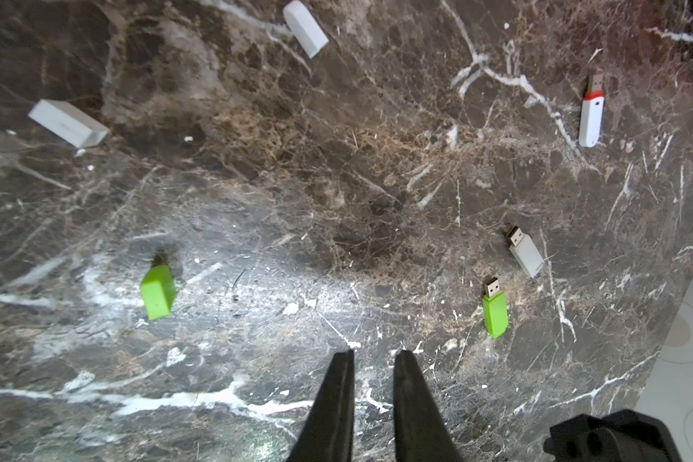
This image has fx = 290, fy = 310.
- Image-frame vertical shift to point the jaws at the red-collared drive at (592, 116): up
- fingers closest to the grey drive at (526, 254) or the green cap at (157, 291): the green cap
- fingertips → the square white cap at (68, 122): 13.5 cm
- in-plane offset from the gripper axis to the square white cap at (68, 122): 11.0 cm left and 6.5 cm up
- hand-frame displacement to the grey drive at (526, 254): 13.2 cm right, 6.2 cm down and 14.2 cm forward
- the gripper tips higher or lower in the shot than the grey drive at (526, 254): lower
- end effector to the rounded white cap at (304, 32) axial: 8.7 cm
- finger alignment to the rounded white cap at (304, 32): 3.1 cm left and 9.3 cm up
